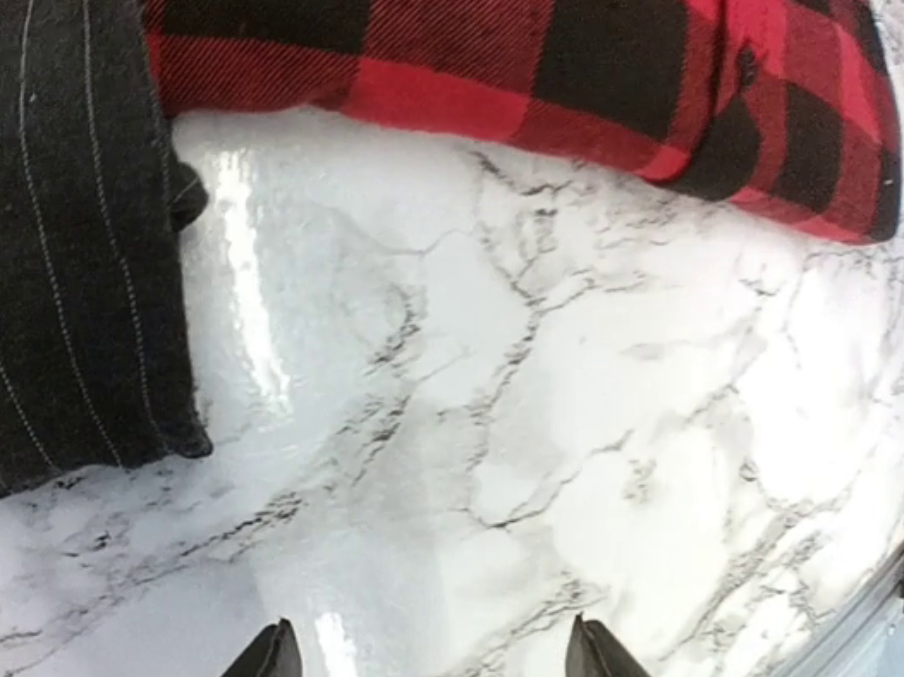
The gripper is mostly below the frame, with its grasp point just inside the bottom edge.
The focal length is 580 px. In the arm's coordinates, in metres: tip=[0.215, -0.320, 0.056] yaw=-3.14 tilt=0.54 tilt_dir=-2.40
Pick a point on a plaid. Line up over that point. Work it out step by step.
Plaid: at (702, 60)
Going straight down, the gripper lands at: (354, 552)
Error right in the picture ≈ 0.080 m
Error up in the picture ≈ 0.122 m
Picture right, in the arm's axes = (cos(yaw), sin(yaw)) = (cos(-3.14), sin(-3.14)) = (-1.000, -0.002)
Picture up, in the arm's axes = (-sin(yaw), cos(yaw)) = (0.002, -1.000)
Move = error right × picture right + error up × picture up = 0.080 × (-1.000, -0.002) + 0.122 × (0.002, -1.000) = (-0.080, -0.122) m
Target = tip + move = (0.215, -0.320) + (-0.080, -0.122) = (0.135, -0.442) m
Distance to move = √((-0.080)² + (-0.122)²) = 0.146 m
Already lined up (within 0.02 m)? 0.146 ≥ 0.02, so no
